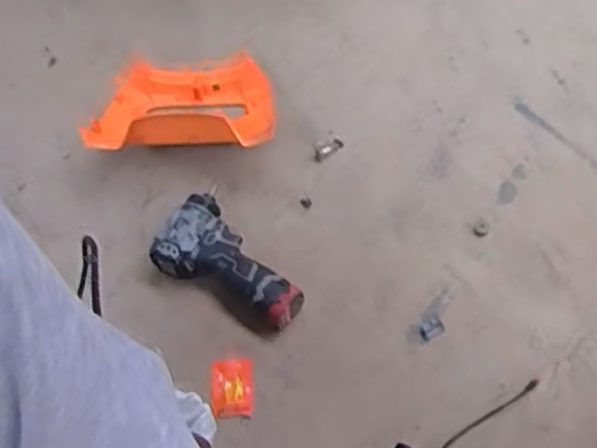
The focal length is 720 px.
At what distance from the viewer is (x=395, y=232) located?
36.89 inches

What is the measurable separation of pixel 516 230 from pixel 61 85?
26.52 inches

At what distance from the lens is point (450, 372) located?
83.1 centimetres

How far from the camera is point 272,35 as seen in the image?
3.616 feet

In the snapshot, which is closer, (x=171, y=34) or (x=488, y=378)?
(x=488, y=378)

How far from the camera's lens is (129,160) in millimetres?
1013

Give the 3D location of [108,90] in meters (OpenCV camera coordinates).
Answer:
(-0.272, -0.190, 1.063)

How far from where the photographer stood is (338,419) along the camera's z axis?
81.9cm

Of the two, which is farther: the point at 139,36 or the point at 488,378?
the point at 139,36

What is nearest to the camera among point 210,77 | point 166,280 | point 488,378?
point 488,378

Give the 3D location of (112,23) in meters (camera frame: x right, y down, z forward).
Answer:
(-0.281, -0.304, 1.130)

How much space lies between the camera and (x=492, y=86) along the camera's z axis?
1025 millimetres

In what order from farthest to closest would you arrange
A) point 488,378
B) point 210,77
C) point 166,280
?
point 210,77 > point 166,280 > point 488,378

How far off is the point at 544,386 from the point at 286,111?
512 mm

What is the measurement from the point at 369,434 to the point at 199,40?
62.9 cm

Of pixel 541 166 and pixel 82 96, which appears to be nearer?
pixel 541 166

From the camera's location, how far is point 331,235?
3.096ft

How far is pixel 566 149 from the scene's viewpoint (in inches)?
38.11

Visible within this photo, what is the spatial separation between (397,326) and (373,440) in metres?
0.142

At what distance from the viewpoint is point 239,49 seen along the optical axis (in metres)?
1.071

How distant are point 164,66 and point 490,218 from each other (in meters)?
0.513

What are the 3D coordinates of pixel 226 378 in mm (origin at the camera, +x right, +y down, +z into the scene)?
(-85, 182, 853)

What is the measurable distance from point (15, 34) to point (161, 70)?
0.264m
